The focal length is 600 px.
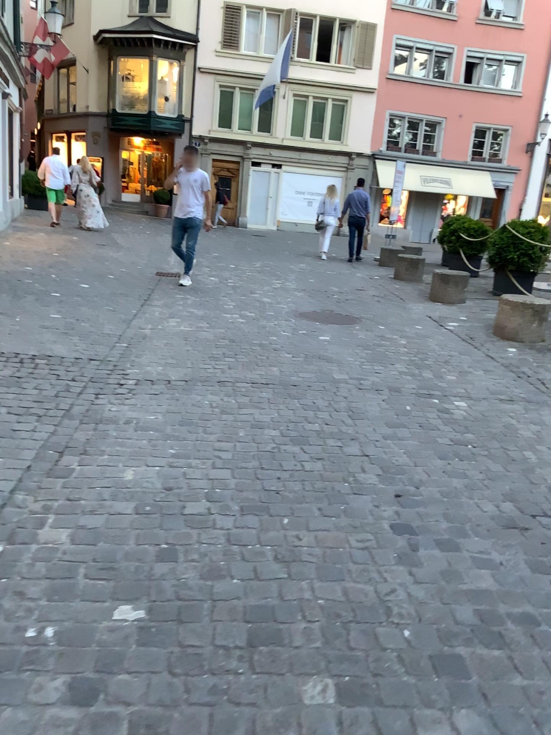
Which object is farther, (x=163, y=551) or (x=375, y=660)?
(x=163, y=551)

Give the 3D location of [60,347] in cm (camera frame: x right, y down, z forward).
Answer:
(-157, -9, 445)

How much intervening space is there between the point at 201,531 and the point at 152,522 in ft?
0.63

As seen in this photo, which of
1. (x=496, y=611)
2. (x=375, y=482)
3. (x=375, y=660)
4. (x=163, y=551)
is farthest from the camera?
(x=375, y=482)

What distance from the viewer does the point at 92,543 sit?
6.97 ft

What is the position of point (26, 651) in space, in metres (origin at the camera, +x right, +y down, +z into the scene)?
(-0.67, 0.78, 1.62)

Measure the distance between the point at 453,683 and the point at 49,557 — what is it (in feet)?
4.34

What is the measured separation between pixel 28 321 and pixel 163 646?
150 inches

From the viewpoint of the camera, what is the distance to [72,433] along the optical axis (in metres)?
3.04

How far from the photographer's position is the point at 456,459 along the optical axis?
10.1ft

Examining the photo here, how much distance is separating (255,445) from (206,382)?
104 centimetres

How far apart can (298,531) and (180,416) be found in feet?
4.24

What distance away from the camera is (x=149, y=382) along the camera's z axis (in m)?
3.92

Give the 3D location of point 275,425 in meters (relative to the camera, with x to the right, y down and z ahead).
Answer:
(0.01, 0.36, 3.33)

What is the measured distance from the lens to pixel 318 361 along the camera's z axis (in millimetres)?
4648

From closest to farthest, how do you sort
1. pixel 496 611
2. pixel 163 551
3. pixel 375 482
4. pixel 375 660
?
1. pixel 375 660
2. pixel 496 611
3. pixel 163 551
4. pixel 375 482

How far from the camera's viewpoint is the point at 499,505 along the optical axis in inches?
104

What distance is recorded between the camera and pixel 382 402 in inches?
152

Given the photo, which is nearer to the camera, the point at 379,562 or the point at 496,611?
the point at 496,611

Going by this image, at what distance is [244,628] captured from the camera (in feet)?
5.75

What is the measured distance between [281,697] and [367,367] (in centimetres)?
328

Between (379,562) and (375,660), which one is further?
(379,562)

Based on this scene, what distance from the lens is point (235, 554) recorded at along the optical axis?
211 centimetres
